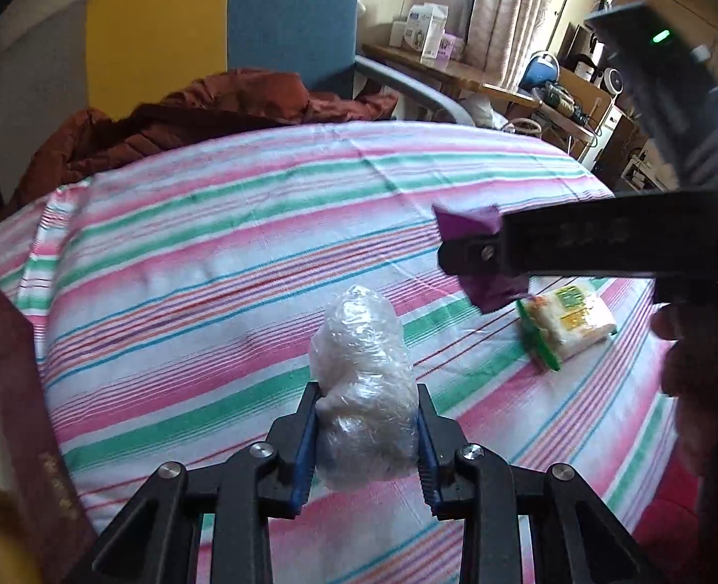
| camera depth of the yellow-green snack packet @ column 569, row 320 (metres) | 0.19 |
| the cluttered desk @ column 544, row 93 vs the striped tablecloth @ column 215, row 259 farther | cluttered desk |
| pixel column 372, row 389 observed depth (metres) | 0.09 |
